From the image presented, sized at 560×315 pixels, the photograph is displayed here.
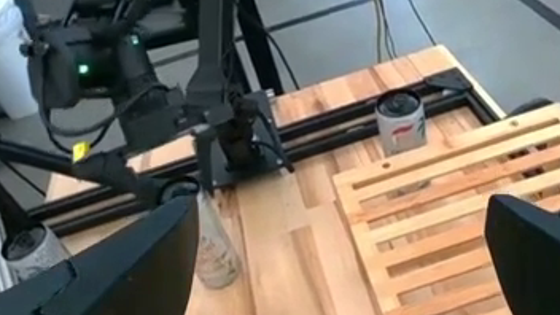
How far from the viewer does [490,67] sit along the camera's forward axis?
2180 millimetres

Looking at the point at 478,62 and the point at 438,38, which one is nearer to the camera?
the point at 478,62

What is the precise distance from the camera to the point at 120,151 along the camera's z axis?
0.565 metres

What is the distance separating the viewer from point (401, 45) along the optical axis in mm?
2471

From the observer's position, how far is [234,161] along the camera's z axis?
2.638 ft

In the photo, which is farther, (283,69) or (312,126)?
(283,69)

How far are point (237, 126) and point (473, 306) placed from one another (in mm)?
451

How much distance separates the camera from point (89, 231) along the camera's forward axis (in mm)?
818

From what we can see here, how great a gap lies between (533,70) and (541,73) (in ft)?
0.114

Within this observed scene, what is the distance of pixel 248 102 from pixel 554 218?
2.269 feet

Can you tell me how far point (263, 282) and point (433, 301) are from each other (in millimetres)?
301

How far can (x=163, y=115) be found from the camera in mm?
543

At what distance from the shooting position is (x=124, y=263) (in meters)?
0.075

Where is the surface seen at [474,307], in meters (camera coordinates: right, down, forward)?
(0.154, 0.119, 0.405)

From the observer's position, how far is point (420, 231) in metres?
0.457

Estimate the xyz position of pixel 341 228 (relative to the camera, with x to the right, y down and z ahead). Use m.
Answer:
(0.083, 0.095, 0.695)

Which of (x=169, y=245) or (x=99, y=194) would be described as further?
(x=99, y=194)

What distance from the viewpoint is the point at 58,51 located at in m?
0.480

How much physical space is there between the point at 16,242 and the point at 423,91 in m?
0.621

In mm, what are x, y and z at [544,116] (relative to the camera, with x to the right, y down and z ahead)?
(274, -42, 515)

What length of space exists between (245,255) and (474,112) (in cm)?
40.7

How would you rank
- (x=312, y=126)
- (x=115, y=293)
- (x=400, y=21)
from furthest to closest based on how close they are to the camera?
(x=400, y=21) > (x=312, y=126) > (x=115, y=293)

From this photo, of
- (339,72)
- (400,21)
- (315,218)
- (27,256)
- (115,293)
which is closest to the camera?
(115,293)
